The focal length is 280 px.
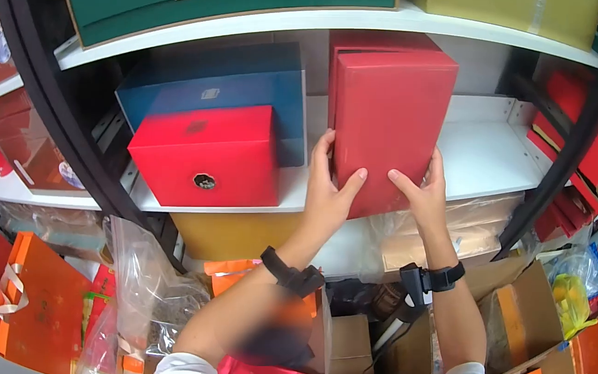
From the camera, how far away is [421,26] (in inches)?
10.55

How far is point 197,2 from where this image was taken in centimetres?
25.9

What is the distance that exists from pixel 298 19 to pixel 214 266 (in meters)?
0.40

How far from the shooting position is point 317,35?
47.3cm

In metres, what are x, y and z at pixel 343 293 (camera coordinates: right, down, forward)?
(0.257, 0.613, 1.542)

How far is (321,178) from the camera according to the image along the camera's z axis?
0.37 m

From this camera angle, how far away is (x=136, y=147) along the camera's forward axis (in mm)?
408

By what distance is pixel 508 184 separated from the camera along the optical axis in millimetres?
538

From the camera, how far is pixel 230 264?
470 millimetres

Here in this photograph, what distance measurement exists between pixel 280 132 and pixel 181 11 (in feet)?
0.94

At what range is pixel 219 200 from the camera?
50.0 centimetres

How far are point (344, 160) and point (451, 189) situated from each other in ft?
1.17

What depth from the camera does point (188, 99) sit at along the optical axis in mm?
490

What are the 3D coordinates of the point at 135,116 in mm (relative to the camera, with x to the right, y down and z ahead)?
(-319, -130, 474)

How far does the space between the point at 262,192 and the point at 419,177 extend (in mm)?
265

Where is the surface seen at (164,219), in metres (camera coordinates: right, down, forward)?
(-0.368, 0.097, 0.721)

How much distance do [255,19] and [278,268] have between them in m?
0.30
